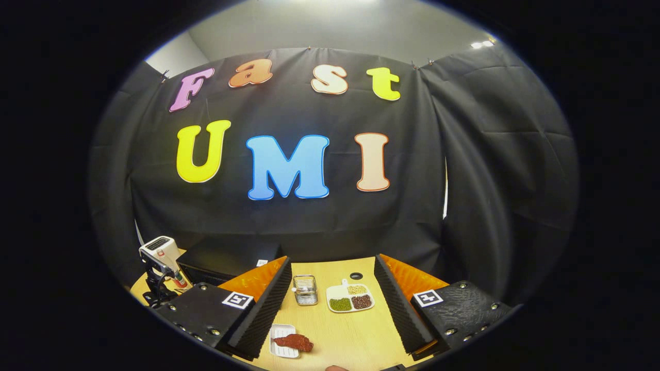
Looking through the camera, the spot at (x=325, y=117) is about 64.8 centimeters away.
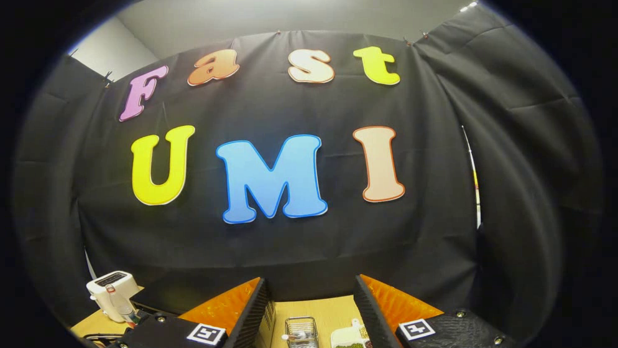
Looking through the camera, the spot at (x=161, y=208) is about 56.6 centimeters away.
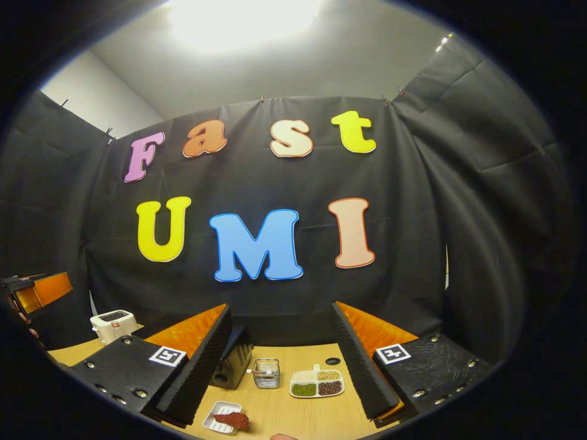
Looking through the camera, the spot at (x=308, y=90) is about 184.8 centimeters away.
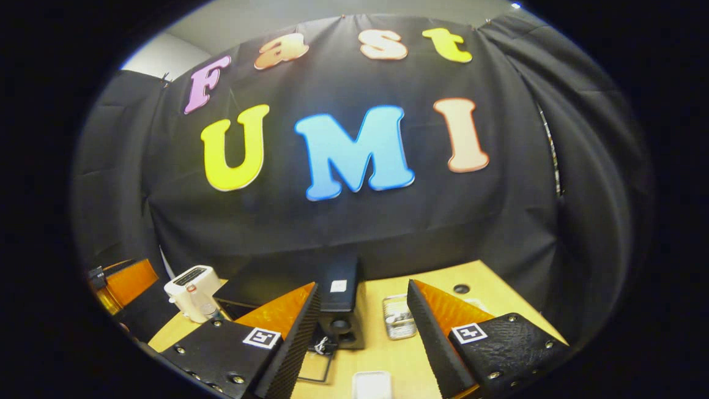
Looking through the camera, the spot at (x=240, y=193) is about 60.6 centimeters away.
